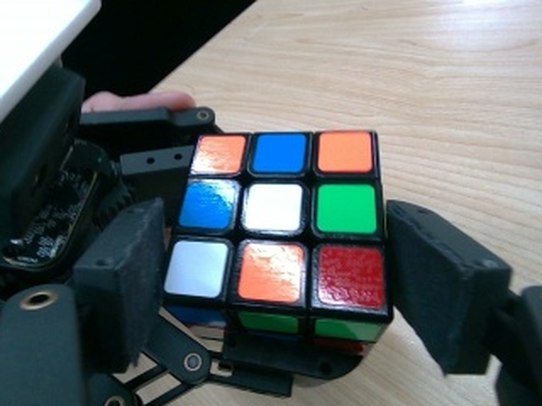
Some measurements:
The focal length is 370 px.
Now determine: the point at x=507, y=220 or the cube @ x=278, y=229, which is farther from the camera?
the point at x=507, y=220
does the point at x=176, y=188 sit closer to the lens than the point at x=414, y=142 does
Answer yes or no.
yes
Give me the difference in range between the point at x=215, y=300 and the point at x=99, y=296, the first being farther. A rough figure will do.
about 3 cm
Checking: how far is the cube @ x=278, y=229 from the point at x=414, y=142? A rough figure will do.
about 18 cm
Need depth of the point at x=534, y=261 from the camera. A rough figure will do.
about 17 cm
